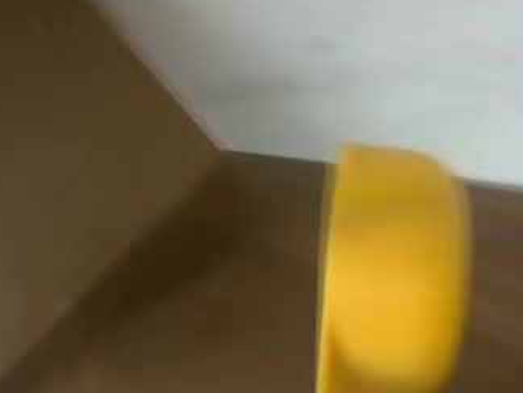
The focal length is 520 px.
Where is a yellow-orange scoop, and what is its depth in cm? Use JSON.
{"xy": [397, 233], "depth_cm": 10.3}
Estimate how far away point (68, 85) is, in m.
0.855
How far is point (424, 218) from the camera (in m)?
0.105
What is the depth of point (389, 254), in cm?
10.1
